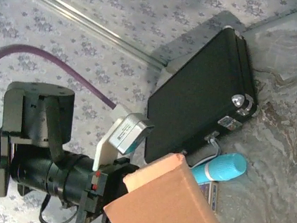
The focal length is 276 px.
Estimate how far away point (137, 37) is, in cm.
81.6
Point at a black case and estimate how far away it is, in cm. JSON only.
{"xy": [202, 97], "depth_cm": 53.6}
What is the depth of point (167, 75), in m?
0.85
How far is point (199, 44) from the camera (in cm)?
74.8
